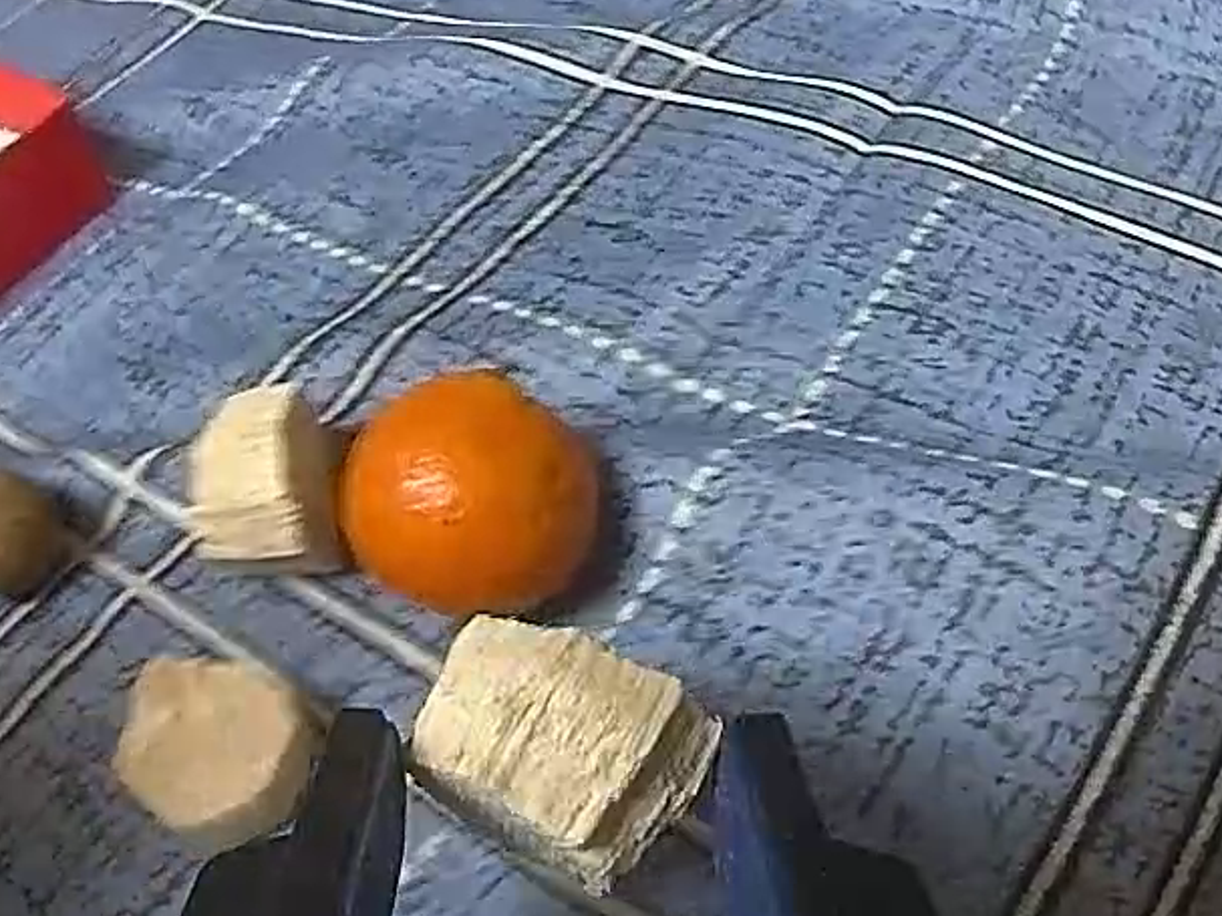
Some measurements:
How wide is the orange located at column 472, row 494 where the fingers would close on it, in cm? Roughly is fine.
3 centimeters
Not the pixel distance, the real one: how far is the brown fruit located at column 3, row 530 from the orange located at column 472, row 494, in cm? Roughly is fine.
8 centimeters
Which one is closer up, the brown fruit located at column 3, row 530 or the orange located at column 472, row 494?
the orange
